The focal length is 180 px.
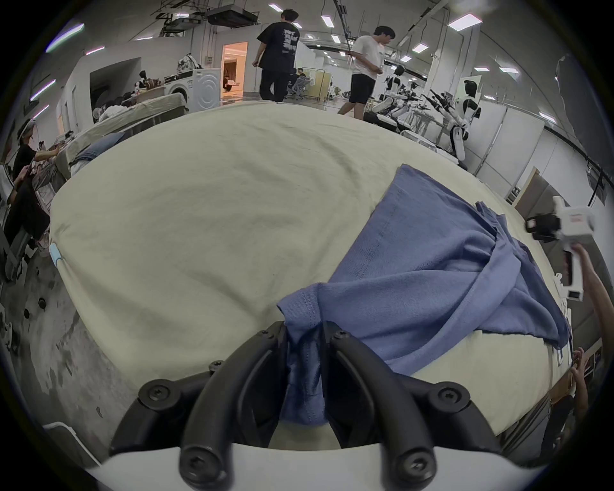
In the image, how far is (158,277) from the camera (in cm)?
11.1

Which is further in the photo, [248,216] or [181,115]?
[181,115]

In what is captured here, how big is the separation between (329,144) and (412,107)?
193.65 inches

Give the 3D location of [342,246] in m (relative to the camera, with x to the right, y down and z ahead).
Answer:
(0.031, 0.000, 0.161)

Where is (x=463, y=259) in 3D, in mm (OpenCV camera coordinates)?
(228, 19, 200)

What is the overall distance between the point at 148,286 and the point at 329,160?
0.944 feet

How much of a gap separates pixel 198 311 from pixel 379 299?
5.43 inches

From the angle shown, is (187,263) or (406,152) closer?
(187,263)

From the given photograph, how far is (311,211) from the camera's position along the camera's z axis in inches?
7.13

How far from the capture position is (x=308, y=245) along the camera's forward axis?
15.4cm

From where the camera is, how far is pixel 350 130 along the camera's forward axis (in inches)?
19.37

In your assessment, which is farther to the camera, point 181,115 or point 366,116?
point 366,116

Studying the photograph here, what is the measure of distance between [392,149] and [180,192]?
0.520 metres

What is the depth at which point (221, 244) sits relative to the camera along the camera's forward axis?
0.464 ft

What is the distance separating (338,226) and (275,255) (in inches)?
2.74

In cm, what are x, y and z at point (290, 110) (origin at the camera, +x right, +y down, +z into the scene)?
(-7.2, -57.5, 62.8)

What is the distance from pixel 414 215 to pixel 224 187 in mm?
260

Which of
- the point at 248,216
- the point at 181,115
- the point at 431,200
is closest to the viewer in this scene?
the point at 248,216

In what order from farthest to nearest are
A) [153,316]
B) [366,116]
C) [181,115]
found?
[366,116]
[181,115]
[153,316]

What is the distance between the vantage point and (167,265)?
12.0 cm

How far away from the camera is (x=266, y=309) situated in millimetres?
116

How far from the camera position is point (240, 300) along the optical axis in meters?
0.116

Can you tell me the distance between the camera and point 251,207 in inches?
6.76
